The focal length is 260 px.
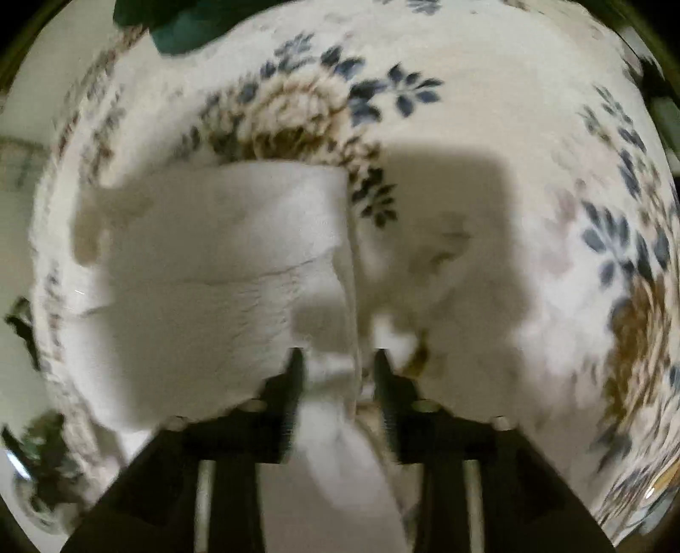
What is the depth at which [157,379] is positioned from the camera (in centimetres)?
11.9

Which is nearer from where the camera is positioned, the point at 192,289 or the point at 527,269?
the point at 527,269

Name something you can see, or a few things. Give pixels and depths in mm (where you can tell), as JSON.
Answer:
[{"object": "dark green cloth", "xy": [183, 25]}, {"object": "floral bedspread", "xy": [552, 127]}, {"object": "white garment", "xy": [221, 264], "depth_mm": 117}]

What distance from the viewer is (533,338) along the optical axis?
95mm

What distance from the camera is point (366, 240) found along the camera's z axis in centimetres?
11.2

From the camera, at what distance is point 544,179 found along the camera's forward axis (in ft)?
0.291

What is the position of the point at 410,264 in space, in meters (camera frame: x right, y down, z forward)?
(0.030, -0.008, 0.108)

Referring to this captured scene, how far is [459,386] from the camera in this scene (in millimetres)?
107

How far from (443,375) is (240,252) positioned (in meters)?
0.111

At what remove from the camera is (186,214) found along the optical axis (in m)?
0.115

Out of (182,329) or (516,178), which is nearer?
(516,178)

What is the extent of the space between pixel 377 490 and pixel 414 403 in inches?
3.31

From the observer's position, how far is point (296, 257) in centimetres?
11.3

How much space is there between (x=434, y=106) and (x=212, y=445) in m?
0.157

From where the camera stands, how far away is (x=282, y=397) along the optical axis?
80mm

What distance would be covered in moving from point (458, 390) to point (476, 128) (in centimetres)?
12.5

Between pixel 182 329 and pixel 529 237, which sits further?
pixel 182 329

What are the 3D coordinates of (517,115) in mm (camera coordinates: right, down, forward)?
(91, -87, 88)
